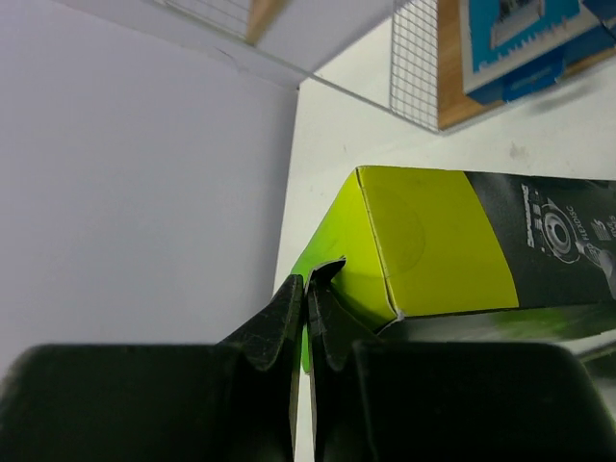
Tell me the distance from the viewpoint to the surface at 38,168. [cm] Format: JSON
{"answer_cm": 59.5}
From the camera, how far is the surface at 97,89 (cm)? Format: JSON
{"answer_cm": 64.0}
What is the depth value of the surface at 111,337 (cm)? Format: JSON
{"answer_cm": 64.2}
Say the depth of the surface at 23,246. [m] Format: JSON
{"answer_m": 0.582}
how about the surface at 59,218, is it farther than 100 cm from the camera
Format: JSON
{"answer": false}
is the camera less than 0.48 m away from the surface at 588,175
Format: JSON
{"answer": true}
